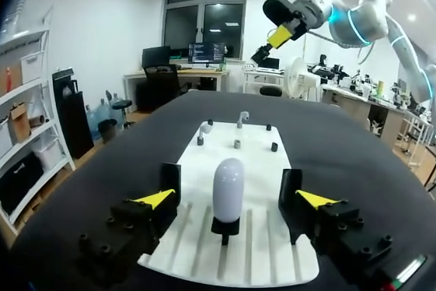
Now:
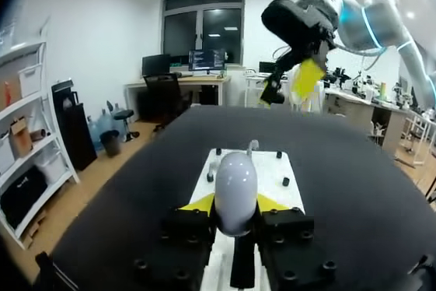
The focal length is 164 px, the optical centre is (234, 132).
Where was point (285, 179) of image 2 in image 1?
[273, 144]
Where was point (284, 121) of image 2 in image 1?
[277, 105]
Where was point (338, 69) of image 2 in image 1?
[336, 66]
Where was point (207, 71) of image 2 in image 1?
[207, 64]
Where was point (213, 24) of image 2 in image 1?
[214, 19]
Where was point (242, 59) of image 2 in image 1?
[242, 53]
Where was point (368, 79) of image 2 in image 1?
[367, 78]
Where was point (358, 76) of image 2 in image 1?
[357, 75]
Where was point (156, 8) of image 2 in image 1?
[158, 1]
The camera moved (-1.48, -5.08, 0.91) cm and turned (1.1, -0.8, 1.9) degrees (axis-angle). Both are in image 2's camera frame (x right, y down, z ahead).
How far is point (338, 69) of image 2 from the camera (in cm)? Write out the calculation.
Match in image 1: (336, 66)
Lens distortion: too large to triangulate
Depth by eye ≈ 147.7 cm
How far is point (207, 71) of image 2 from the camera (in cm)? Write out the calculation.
Match in image 1: (207, 64)
Lens distortion: too large to triangulate
Depth by eye ≈ 231.0 cm
